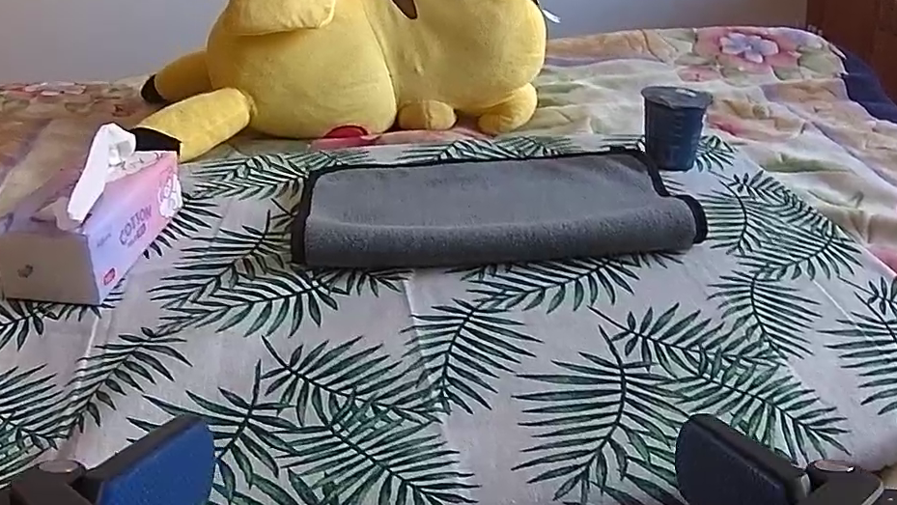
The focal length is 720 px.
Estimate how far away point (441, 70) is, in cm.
75.5
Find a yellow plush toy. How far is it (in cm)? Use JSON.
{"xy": [333, 32], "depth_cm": 70.9}
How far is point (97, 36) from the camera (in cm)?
158.6
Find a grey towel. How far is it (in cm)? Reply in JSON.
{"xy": [407, 228], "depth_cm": 47.4}
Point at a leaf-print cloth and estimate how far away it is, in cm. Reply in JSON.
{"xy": [381, 411], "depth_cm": 34.5}
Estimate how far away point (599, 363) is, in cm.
37.8
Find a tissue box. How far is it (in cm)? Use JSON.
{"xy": [38, 259], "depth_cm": 41.4}
